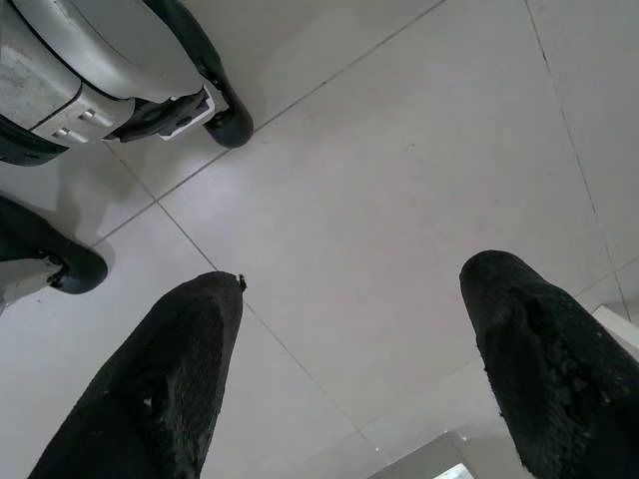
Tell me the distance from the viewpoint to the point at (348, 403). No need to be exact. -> ~828 mm
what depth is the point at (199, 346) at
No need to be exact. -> ~73 mm
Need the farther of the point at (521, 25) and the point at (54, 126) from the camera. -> the point at (521, 25)
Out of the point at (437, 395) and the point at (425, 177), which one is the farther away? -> the point at (437, 395)
